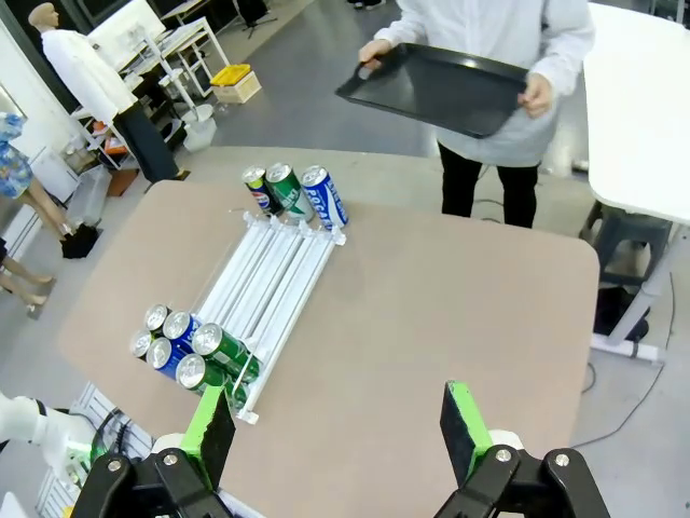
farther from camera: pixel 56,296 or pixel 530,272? pixel 56,296
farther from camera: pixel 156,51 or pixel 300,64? pixel 300,64
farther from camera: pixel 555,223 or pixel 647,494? pixel 555,223
